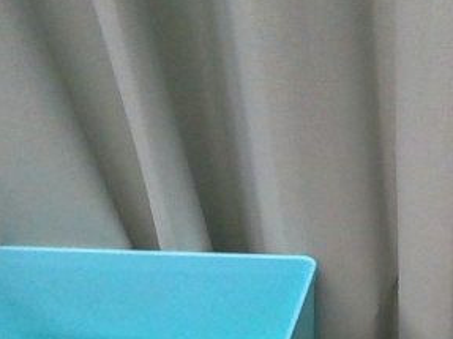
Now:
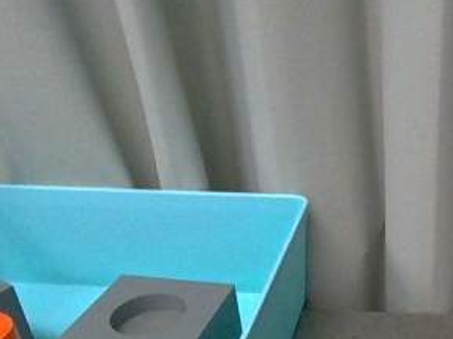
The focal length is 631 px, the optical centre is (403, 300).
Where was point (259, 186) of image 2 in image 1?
[264, 242]
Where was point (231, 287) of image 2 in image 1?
out of view
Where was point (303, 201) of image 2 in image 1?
[312, 263]
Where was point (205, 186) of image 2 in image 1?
[207, 244]
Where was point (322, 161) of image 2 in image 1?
[332, 221]
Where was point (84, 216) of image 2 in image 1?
[79, 278]
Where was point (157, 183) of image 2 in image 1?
[156, 242]
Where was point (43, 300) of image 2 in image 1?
out of view
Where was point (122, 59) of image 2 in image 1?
[118, 116]
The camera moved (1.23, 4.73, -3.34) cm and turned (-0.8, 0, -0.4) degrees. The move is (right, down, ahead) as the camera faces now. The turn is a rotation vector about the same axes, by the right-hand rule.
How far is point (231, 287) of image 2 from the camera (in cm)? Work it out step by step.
Match in image 1: out of view, so can't triangulate
Depth: about 45.6 cm
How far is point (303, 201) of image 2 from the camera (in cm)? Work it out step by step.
Match in image 1: (312, 263)
Lens distortion: small
With the camera's turn undone = (312, 263) rotated by (0.8, 0, 0.4) degrees = (312, 254)
Shift in y = 254 - 201 = 53 px
Pixels from centre = 254 - 300 = -46 px
Depth = (focal length * move down - pixels from centre * move ahead) / shift = (631 * 4.73 - (-46) * (-3.34)) / 53 = (2984.63 - 153.64) / 53 = 2830.99 / 53 = 53.4 cm
